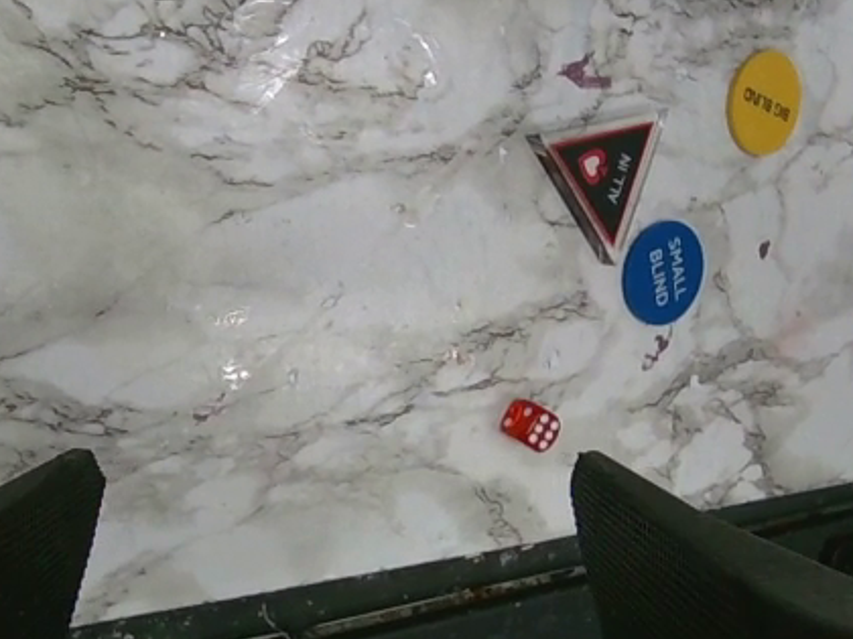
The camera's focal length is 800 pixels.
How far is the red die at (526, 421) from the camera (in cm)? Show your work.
True size: about 2.4 cm
Opposite edges: (506, 410), (556, 438)
Size in pixels = sqrt((556 - 506)^2 + (438 - 410)^2) = 57 px
Distance from the camera = focal length * true size / size in pixels = 800 * 2.4 / 57 = 33.7 cm
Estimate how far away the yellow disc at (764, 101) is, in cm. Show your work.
True size: about 4.6 cm
Opposite edges: (764, 51), (764, 153)
Size in pixels = 153 - 51 = 102 px
Distance from the camera = focal length * true size / size in pixels = 800 * 4.6 / 102 = 36.1 cm
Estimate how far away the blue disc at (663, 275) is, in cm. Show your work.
True size: about 4.8 cm
Opposite edges: (663, 222), (663, 325)
Size in pixels = 325 - 222 = 103 px
Distance from the camera = focal length * true size / size in pixels = 800 * 4.8 / 103 = 37.3 cm
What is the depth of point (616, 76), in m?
0.34
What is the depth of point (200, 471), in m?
0.29
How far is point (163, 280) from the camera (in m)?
0.27
